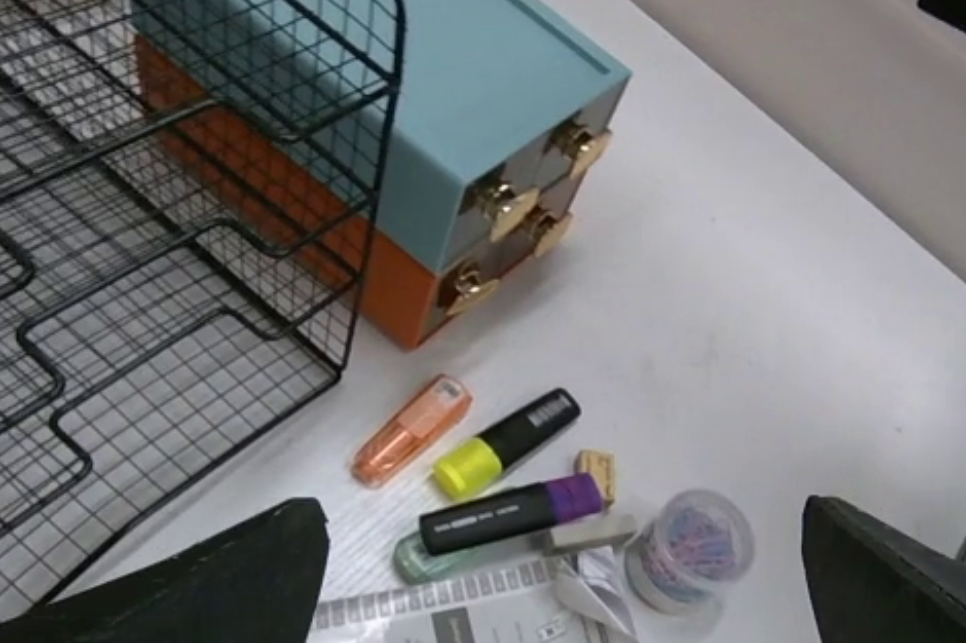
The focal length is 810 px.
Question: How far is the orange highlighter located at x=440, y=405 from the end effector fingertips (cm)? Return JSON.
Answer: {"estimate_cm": 34.2}

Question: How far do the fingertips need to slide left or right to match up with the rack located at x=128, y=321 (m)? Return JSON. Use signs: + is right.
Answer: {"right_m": -0.254}

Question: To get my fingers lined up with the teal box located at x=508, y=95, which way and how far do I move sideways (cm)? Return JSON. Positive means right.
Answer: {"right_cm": -3.7}

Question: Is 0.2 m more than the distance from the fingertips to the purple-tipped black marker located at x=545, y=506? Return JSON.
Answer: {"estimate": false}

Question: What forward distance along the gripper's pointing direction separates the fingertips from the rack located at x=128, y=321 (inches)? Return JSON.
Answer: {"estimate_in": 9.8}

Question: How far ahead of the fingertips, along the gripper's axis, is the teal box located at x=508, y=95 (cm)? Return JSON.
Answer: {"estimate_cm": 33.2}

